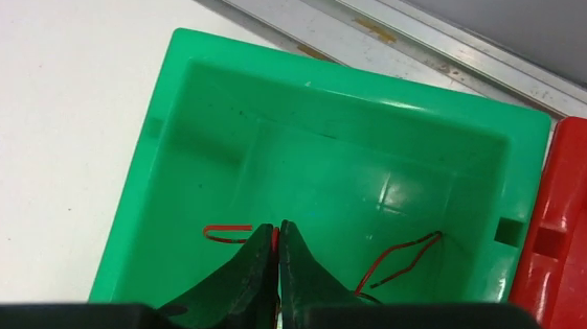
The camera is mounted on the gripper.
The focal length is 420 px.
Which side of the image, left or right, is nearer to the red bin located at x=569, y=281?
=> right
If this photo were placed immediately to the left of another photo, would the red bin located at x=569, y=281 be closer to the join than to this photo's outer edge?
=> yes
